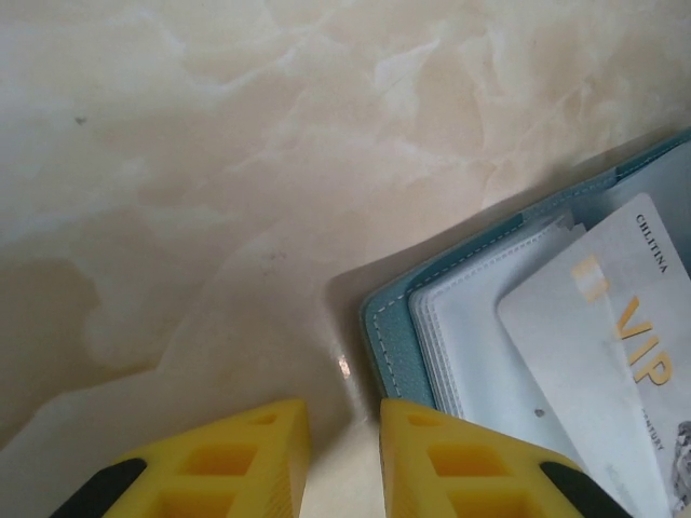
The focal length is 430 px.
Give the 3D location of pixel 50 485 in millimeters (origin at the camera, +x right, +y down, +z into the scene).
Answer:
(-49, 38, 72)

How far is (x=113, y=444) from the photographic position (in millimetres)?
76

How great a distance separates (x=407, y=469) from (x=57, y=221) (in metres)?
0.068

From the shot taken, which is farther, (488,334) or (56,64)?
(488,334)

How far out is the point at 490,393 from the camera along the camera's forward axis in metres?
0.102

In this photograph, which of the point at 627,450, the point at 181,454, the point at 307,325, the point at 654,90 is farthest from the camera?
the point at 654,90

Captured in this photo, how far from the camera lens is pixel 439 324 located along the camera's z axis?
93 millimetres

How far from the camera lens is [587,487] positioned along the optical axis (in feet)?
0.187

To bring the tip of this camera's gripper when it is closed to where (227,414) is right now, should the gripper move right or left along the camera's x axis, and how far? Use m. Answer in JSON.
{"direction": "left", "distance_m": 0.023}

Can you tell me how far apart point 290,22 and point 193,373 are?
72 millimetres

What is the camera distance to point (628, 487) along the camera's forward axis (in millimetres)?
118

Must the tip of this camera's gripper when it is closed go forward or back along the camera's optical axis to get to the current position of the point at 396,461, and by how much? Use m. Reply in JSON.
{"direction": "back", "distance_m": 0.025}

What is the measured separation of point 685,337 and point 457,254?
7.6 cm

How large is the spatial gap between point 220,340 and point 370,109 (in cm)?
5.9

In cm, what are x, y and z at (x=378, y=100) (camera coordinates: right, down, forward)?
(0.9, -3.6, 9.5)

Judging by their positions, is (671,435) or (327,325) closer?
(327,325)

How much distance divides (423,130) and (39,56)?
0.076 meters

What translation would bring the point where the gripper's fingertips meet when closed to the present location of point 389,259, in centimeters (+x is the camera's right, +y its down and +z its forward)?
(1.1, -3.5, 0.7)

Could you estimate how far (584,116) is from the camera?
5.12 inches

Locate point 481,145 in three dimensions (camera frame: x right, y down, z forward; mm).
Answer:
(37, -31, 111)

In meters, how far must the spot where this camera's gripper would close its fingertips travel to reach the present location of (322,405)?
0.005

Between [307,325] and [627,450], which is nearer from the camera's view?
[307,325]

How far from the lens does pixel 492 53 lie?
110mm

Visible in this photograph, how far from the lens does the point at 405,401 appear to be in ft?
0.285

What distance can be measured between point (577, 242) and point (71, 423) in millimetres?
119

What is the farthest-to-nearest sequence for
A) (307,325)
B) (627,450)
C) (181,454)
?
1. (627,450)
2. (307,325)
3. (181,454)

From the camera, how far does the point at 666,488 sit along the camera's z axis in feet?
0.403
